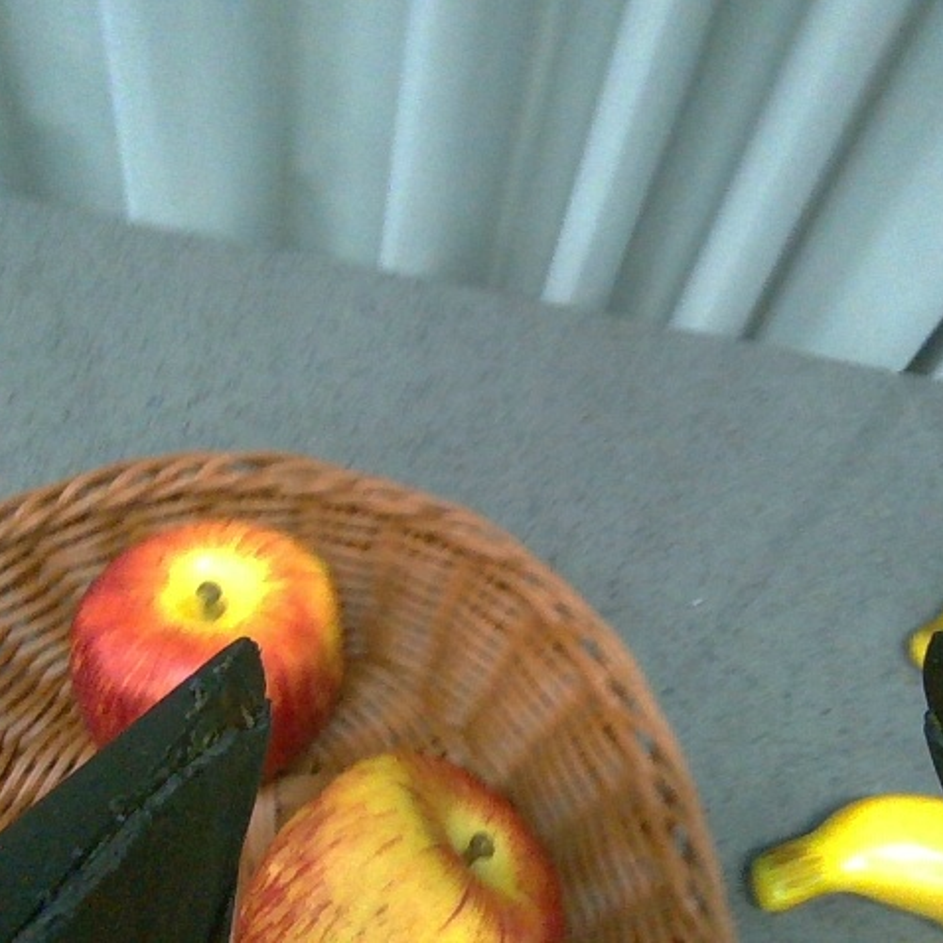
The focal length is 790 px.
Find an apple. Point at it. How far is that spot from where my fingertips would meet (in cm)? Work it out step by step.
Where the fingertips would meet: at (588, 624), depth ≈ 10.2 cm
Apple: at (411, 853), depth ≈ 16.2 cm
Forward = object depth − fingertip depth = 16.2 − 10.2 = 6.0 cm
Right of the fingertips ≈ -3.0 cm
Down from the fingertips ≈ 5.9 cm
Total distance = √(forward² + right² + down²) = √(6.0² + (-3.0)² + 5.9²) = 8.9 cm
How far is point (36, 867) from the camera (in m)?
0.061
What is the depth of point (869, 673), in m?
0.331
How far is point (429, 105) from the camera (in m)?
0.395
